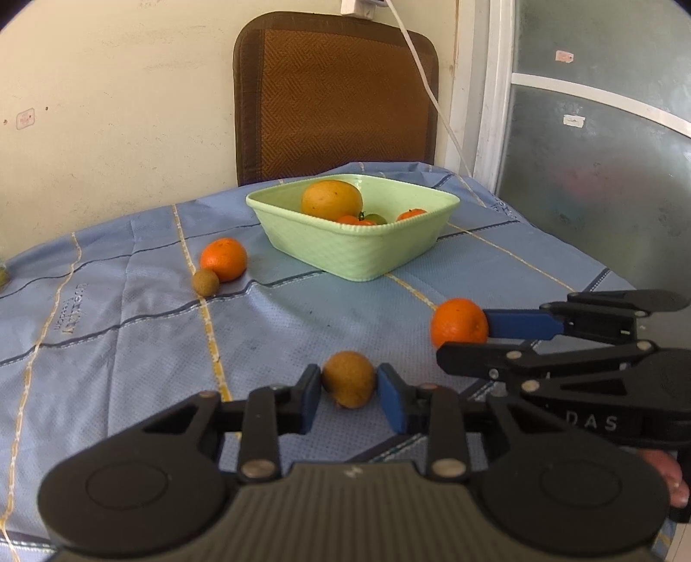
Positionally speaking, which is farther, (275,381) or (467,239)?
(467,239)

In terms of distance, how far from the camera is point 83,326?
0.20 metres

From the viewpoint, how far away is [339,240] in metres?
0.24

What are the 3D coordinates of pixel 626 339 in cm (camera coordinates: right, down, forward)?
(14.9, 2.3, 12.8)

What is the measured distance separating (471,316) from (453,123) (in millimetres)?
569

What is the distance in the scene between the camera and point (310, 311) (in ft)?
0.75

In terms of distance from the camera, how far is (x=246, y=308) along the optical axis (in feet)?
0.75

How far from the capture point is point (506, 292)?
26.5 cm

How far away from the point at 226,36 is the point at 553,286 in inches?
20.29

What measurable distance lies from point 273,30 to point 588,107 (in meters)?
0.49

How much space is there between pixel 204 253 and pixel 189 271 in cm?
4.0

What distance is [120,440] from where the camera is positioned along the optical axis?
0.06 m

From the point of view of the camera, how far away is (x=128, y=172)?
342 mm

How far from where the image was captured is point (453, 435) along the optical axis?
0.07m

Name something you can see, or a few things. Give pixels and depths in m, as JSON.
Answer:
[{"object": "brown kiwi", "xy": [349, 379], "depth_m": 0.146}, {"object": "tabletop", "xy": [129, 346], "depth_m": 0.184}, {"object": "green basket", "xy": [358, 250], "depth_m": 0.240}]

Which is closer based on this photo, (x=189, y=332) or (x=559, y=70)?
(x=189, y=332)

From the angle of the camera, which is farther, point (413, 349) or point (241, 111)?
point (241, 111)

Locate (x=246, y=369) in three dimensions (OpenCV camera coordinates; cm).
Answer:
(-6.3, 4.2, 17.9)
